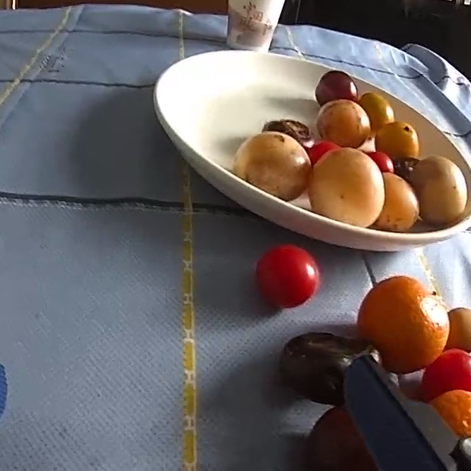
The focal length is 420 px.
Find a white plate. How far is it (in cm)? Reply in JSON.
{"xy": [212, 99], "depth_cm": 32.9}
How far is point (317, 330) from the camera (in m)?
0.197
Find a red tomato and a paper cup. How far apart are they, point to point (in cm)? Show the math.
Red tomato: at (287, 277), depth ≈ 18.9 cm
Paper cup: at (254, 14), depth ≈ 42.9 cm
Offset across the image ≈ 28.8 cm
Depth offset = 42.9 − 18.9 = 24.0 cm
Straight-line distance = √(offset across the image² + depth offset²) = √(28.8² + 24.0²) = 37.5 cm
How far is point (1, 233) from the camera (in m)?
0.220
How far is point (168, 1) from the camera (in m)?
1.132
